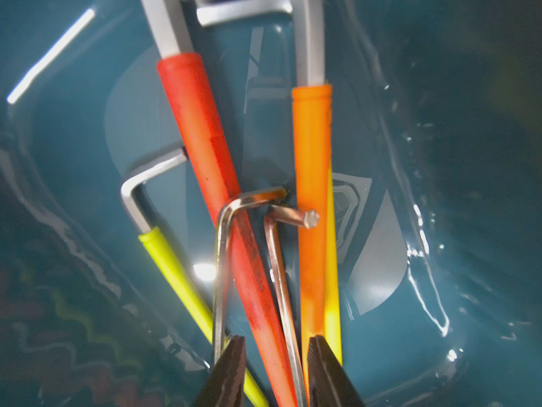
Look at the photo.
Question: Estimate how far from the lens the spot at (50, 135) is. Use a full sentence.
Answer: The estimated depth of the spot at (50, 135) from the camera is 3.5 in.

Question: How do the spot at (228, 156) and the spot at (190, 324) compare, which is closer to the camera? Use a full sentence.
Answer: Between the spot at (228, 156) and the spot at (190, 324), the one that comes first in depth is the spot at (228, 156).

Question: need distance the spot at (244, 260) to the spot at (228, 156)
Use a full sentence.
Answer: The spot at (244, 260) and the spot at (228, 156) are 1.6 in apart.

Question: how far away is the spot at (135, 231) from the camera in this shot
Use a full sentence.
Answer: Relative to the camera, the spot at (135, 231) sits at a depth of 4.0 in.

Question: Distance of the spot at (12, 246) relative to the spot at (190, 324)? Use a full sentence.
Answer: The 3D distance between the spot at (190, 324) and the spot at (12, 246) comes to 3.0 in.

